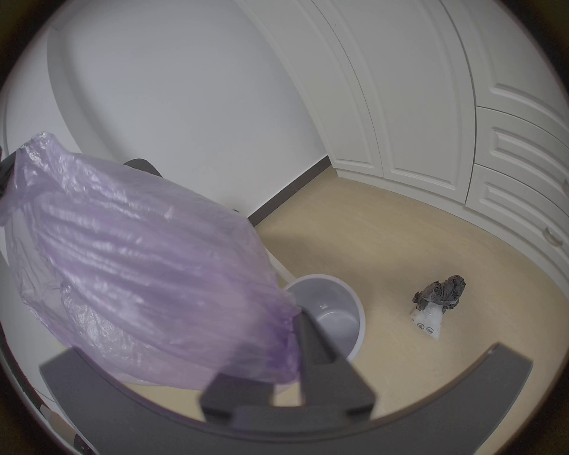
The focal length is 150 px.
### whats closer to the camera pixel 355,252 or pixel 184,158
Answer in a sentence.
Pretty sure it's pixel 355,252.

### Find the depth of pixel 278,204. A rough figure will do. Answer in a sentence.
The camera is 117 cm from pixel 278,204.

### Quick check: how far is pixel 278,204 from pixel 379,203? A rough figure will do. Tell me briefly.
~71 cm

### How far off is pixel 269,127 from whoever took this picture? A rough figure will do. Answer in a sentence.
Its depth is about 90 cm.

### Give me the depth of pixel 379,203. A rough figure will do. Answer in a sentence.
It's roughly 70 cm from the lens.

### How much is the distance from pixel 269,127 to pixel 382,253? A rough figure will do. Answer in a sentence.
The distance is about 97 cm.

